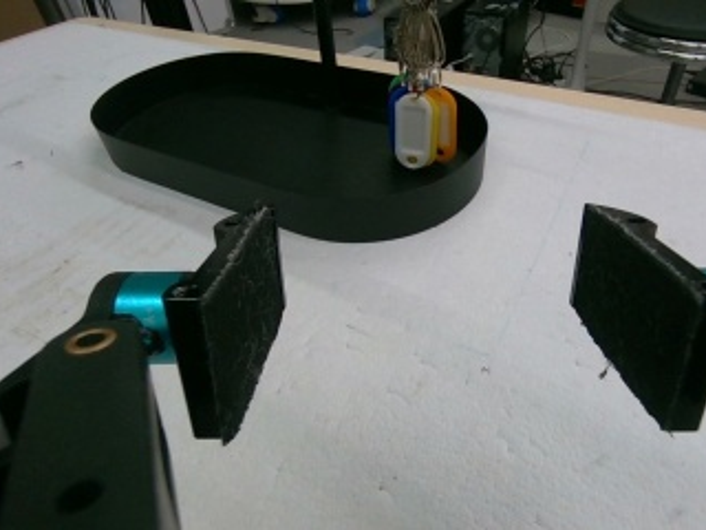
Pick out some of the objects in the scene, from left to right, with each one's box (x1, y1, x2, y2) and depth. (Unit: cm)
black oval tray: [90, 53, 488, 241], 36.9 cm
key tag: [395, 93, 439, 170], 28.0 cm
key tag: [426, 84, 457, 163], 29.2 cm

